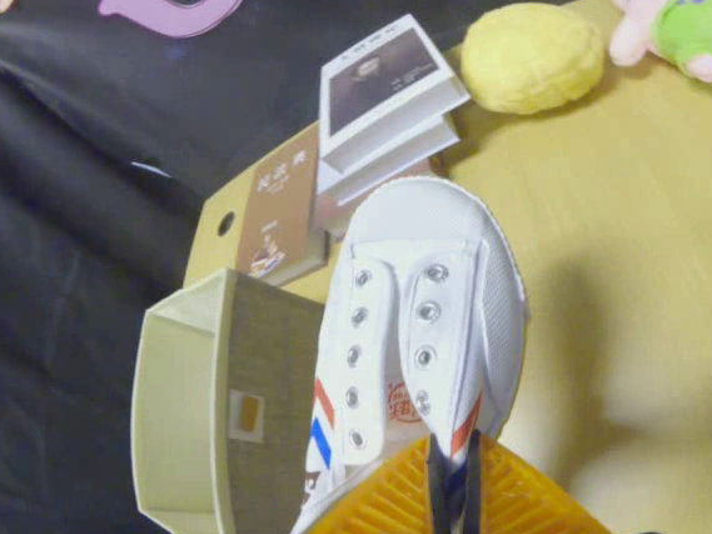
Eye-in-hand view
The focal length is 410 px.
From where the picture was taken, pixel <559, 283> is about 31 cm away.
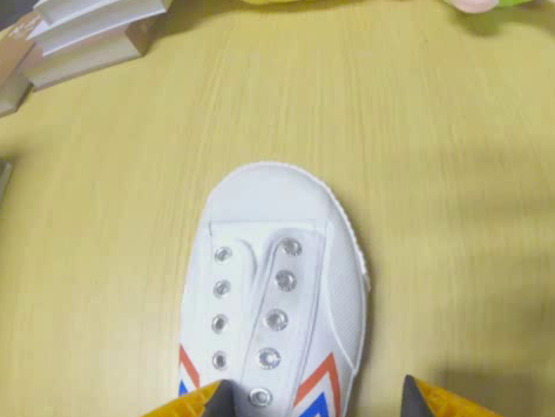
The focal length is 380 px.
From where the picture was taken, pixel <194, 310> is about 18 cm away.
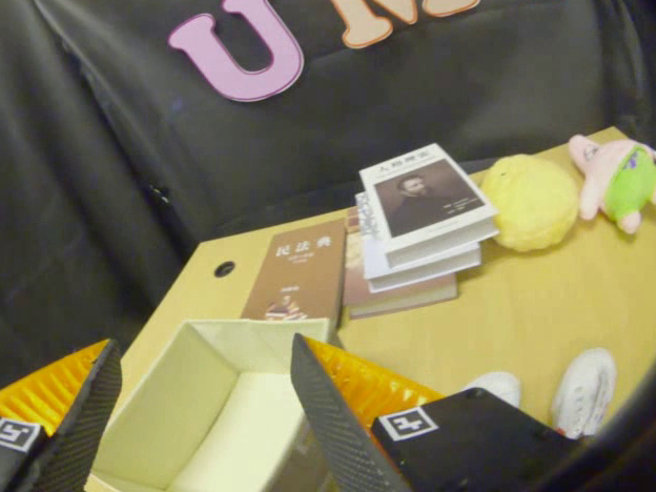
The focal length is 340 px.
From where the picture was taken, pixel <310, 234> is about 69 cm away.
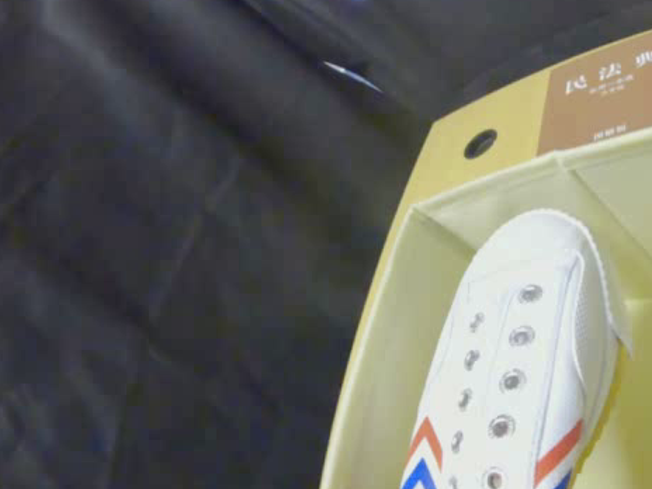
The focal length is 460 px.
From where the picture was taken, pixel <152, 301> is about 67 cm away.
